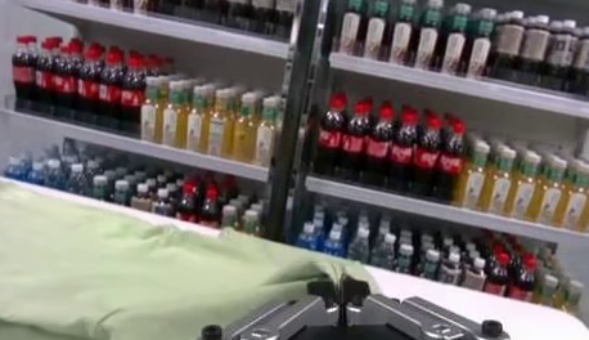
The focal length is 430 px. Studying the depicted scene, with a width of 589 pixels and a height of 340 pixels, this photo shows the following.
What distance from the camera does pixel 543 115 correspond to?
4.666ft

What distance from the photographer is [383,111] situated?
1.23 m

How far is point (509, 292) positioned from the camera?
1176mm

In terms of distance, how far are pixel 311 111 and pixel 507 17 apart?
59.5 cm

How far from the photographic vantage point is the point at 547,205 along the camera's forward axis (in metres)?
1.14

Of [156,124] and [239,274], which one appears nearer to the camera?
[239,274]

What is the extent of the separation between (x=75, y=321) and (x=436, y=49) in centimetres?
113.8

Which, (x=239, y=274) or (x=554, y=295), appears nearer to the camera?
(x=239, y=274)

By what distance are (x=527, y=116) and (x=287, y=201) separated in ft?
2.96

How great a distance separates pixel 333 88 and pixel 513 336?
46.01 inches

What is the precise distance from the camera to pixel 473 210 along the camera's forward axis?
3.902ft

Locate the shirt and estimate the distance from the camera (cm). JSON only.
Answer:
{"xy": [66, 276], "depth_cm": 39.6}

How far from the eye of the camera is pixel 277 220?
1.20m

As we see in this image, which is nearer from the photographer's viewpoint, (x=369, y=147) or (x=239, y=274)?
(x=239, y=274)

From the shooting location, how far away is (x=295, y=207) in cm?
121.9

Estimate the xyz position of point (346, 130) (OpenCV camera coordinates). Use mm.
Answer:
(153, -113, 1243)

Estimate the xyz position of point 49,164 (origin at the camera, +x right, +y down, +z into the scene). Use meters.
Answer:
(-0.772, -0.016, 1.410)

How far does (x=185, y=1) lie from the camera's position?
4.256 ft
